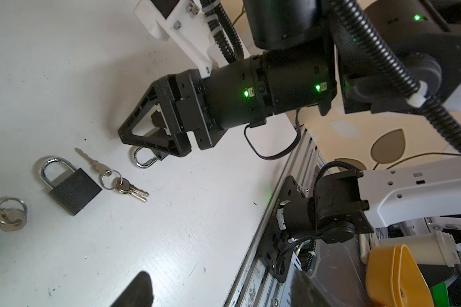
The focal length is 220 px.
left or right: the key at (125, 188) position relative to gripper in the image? Left
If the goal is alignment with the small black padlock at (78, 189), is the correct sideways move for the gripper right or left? Left
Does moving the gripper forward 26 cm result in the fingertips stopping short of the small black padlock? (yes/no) No
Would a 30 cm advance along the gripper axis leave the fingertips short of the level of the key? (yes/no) No
